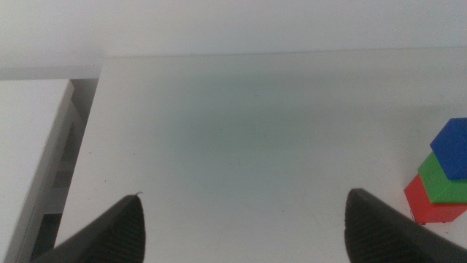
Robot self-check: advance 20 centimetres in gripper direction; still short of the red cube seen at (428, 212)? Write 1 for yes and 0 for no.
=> 1
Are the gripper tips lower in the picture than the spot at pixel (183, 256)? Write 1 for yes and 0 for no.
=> 0.
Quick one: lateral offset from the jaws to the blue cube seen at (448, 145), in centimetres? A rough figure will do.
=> 24 centimetres to the right, roughly.
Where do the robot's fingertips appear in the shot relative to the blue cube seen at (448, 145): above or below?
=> The robot's fingertips appear below the blue cube seen at (448, 145) in the shot.
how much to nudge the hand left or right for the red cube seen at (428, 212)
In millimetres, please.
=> Probably 245 millimetres to the right.
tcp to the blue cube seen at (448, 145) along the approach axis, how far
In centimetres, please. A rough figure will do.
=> 24 centimetres more.
